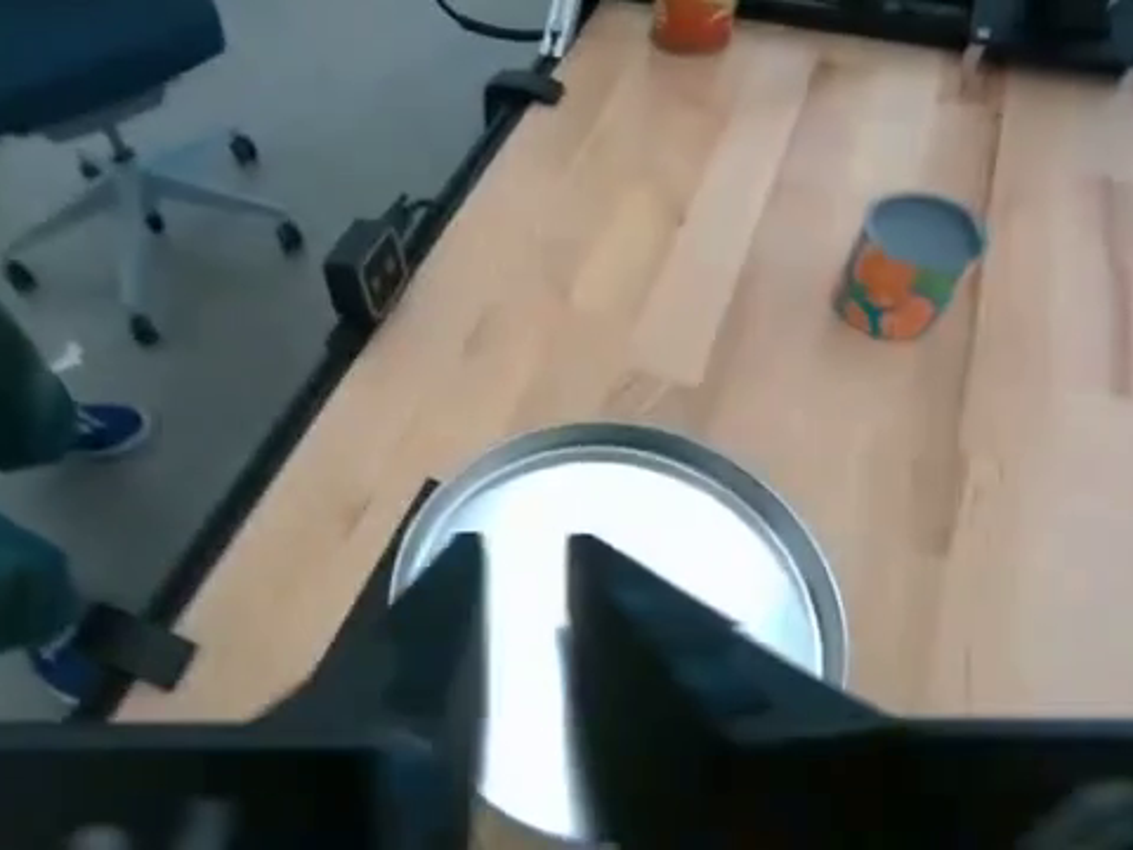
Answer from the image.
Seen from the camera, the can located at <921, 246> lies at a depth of 42 cm.
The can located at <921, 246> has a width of 6 cm.
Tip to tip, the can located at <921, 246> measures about 8 cm.
